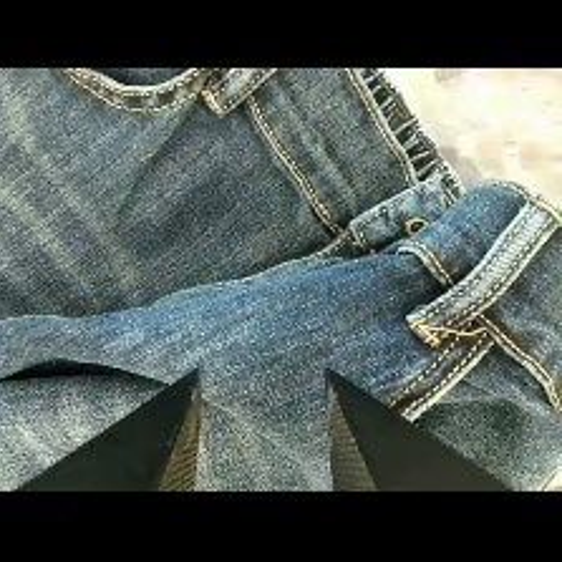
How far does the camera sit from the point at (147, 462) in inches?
~4.4 inches.
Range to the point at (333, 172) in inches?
~10.2 inches.
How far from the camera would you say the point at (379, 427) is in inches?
~4.9 inches.
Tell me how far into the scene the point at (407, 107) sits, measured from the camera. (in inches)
~10.0 inches.
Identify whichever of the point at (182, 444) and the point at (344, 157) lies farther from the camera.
The point at (344, 157).
